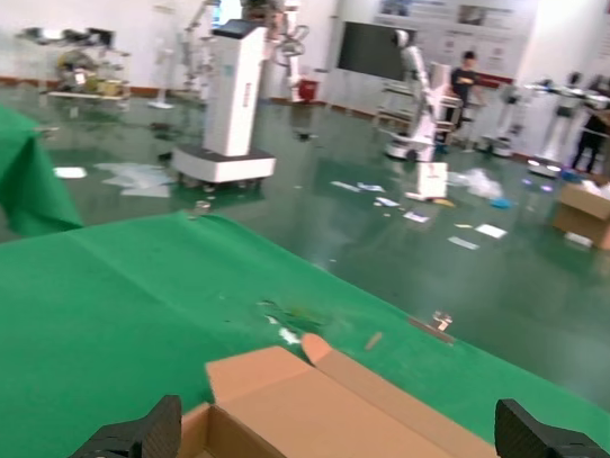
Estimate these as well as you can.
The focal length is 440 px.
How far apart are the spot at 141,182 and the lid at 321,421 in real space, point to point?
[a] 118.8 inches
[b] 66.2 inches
a
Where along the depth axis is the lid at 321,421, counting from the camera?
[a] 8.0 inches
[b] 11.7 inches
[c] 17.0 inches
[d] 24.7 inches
c
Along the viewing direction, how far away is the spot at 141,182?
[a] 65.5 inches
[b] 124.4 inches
b
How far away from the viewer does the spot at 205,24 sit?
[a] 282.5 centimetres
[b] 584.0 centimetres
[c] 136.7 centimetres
b
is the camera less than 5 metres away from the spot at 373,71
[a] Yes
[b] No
b
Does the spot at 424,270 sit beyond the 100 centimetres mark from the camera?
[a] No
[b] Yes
b
